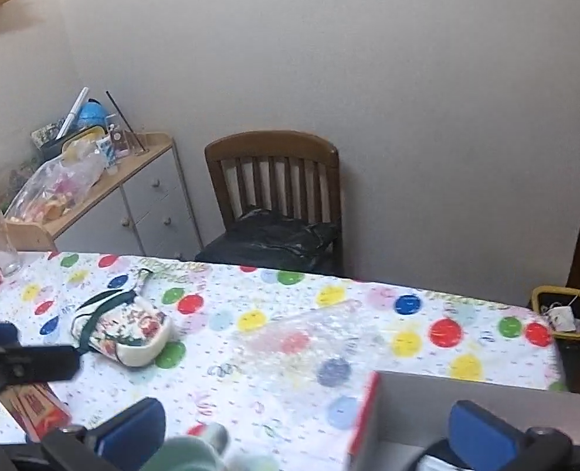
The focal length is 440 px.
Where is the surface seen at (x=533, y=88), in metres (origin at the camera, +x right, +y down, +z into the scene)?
(0.619, -0.408, 0.963)

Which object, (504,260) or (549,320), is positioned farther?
(504,260)

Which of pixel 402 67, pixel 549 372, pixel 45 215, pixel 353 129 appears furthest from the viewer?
pixel 353 129

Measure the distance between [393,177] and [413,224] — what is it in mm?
160

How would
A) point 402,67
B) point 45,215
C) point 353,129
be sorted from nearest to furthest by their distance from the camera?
point 45,215 → point 402,67 → point 353,129

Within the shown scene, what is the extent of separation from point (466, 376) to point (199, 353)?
0.336 m

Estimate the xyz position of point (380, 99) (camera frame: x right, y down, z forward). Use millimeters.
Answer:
(238, -373, 1126)

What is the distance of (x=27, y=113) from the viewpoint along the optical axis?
45.46 inches

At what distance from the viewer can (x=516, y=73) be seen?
37.79 inches

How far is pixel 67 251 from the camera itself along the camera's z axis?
95.1cm

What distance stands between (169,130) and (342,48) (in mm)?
618

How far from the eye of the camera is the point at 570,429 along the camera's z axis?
29.3cm

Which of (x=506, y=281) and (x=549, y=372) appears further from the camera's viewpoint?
(x=506, y=281)

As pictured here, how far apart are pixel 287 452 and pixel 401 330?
8.56 inches

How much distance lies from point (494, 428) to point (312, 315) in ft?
1.530

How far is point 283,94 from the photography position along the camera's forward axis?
3.944 feet

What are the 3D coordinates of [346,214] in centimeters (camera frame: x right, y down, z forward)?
(17.2, -6.6, 133.8)

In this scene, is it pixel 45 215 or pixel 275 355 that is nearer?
pixel 275 355

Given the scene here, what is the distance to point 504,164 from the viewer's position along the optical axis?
3.588 ft

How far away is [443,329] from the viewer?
0.515 m

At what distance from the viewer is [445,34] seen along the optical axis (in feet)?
3.203

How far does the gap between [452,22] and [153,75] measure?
888 mm

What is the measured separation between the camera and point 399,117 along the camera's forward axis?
3.717 ft
